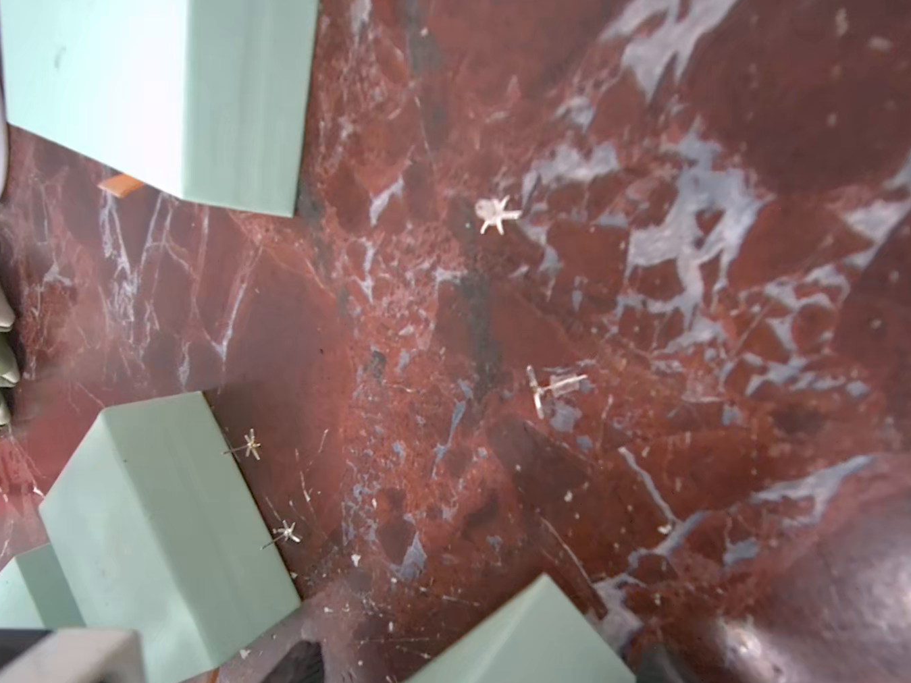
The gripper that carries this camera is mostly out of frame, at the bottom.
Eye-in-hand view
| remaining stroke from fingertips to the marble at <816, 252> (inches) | 1.0 |
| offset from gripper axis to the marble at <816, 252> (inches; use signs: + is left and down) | [-2.5, -2.9] |
